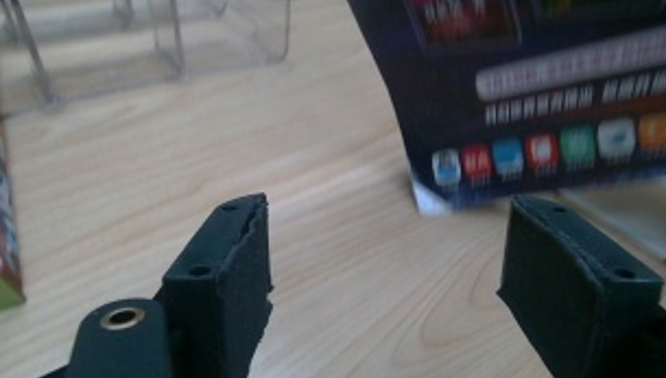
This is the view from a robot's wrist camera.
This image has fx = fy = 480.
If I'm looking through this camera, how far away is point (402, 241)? About 21.7 centimetres from the camera.
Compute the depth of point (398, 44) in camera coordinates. I'd say 20.1 centimetres.
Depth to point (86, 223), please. Close to 21.3 centimetres.
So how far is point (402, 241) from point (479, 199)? About 4.4 centimetres, straight-line.
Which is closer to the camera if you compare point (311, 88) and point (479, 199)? Point (479, 199).
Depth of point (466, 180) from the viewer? Point (466, 180) sits about 22.4 centimetres away.
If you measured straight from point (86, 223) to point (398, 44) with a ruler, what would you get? Roughly 15.8 centimetres in a straight line.
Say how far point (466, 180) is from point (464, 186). 0.4 centimetres
